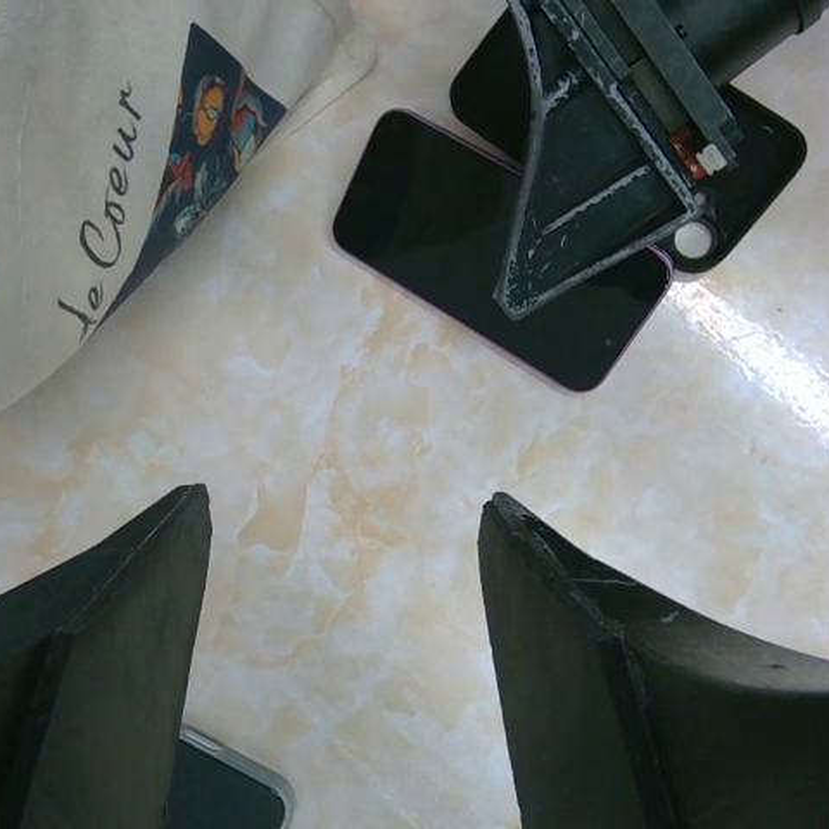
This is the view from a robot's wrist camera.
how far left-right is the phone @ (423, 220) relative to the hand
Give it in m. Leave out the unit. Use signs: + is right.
0.042
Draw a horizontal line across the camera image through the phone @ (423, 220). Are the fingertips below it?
yes
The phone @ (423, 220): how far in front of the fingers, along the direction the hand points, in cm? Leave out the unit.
22.2
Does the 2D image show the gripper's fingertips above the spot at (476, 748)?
yes
